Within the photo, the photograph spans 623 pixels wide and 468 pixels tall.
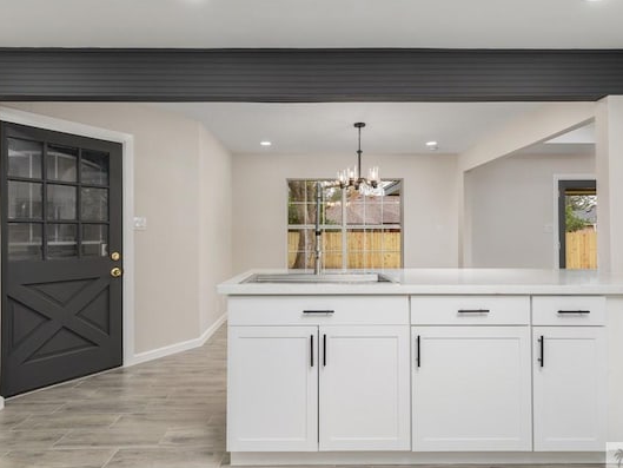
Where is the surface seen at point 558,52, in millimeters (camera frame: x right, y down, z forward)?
(1571, -1151, 2771)

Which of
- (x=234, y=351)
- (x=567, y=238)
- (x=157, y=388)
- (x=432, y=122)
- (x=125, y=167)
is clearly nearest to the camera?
(x=234, y=351)

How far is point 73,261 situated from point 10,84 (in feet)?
4.53

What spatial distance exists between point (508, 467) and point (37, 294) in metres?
3.31

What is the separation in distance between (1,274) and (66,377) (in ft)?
3.25

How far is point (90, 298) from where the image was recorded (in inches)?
145

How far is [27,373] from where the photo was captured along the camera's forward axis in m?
3.26

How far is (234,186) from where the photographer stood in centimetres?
659

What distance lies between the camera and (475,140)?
5.71 metres

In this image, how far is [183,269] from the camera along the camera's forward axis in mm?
4456

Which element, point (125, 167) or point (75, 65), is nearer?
point (75, 65)

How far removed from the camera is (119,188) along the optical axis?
3933mm

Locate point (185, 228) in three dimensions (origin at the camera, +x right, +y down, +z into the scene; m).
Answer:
(-1.29, -0.06, 4.52)

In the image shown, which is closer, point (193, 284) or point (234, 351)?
point (234, 351)

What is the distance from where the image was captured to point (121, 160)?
3969mm

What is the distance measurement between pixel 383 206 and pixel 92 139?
14.5 feet

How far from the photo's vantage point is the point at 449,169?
669 centimetres

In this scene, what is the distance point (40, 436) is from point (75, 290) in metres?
1.29

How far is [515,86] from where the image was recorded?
2.78m

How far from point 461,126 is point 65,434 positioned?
4629 millimetres

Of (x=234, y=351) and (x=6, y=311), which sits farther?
(x=6, y=311)

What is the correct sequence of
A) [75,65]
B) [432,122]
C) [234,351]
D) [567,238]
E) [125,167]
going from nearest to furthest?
[234,351] → [75,65] → [125,167] → [432,122] → [567,238]

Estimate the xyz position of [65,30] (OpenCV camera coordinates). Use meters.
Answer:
(-1.41, -1.17, 2.54)
